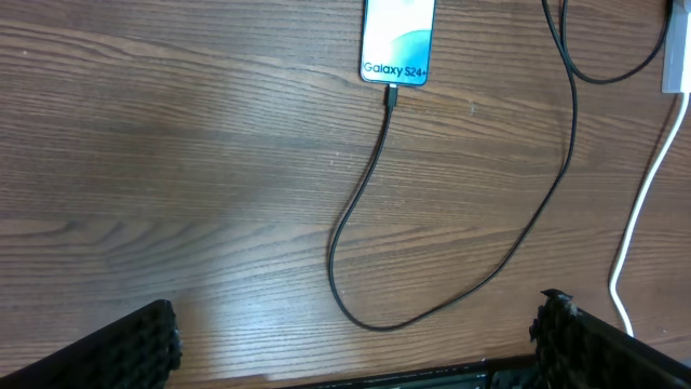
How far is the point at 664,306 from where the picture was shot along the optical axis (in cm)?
61.9

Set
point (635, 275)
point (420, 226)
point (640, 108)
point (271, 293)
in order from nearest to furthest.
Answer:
1. point (271, 293)
2. point (420, 226)
3. point (640, 108)
4. point (635, 275)

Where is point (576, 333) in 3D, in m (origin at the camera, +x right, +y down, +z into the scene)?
(0.053, 0.032, 0.080)

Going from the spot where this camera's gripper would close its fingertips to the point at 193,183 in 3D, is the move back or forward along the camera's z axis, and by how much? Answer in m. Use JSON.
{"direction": "forward", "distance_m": 0.242}

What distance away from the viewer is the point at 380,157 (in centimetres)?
38.9

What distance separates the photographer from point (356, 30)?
0.35 m

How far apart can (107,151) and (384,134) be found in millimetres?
265

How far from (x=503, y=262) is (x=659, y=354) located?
0.45m

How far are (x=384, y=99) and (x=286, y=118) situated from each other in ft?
0.35

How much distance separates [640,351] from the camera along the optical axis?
2.61 inches

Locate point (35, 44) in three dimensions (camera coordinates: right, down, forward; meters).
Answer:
(-0.248, -0.120, 0.277)

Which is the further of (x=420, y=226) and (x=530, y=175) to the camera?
(x=530, y=175)

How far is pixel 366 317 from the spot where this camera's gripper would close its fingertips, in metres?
0.36

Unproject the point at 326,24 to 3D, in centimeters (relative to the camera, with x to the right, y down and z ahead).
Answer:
(-1.9, -16.6, 34.0)

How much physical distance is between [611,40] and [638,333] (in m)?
0.51

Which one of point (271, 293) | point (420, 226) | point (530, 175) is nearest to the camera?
point (271, 293)

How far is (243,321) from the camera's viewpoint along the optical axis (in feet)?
1.27

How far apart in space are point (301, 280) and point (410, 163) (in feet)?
0.59

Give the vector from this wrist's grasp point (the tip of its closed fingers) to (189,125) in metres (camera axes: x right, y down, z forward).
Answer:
(-0.144, -0.098, 0.229)

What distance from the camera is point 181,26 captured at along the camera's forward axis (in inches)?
11.97

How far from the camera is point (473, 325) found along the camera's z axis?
49.1cm

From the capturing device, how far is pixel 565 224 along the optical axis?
498 millimetres

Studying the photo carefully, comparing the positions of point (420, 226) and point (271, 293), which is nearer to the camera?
point (271, 293)

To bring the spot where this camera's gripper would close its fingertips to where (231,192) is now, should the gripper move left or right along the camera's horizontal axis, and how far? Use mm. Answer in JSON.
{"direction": "left", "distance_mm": 113}

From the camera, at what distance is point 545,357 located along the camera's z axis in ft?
0.30

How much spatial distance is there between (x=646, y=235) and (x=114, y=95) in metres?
0.74

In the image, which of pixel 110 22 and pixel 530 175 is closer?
pixel 110 22
